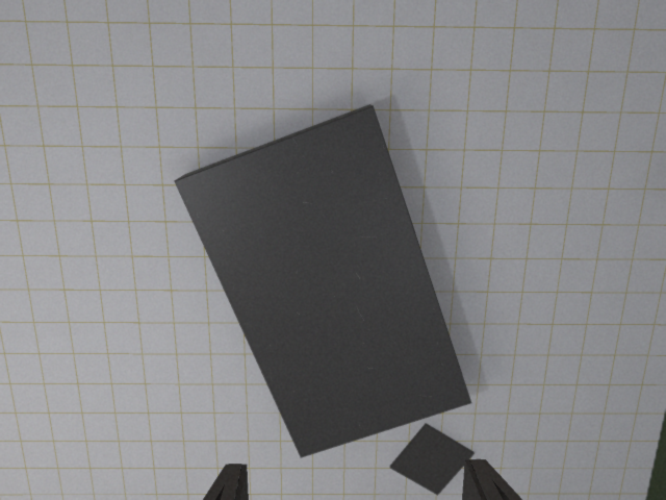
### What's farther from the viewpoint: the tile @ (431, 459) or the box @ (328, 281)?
tile

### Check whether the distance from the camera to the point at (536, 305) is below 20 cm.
No.

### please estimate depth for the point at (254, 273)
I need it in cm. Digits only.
39.0

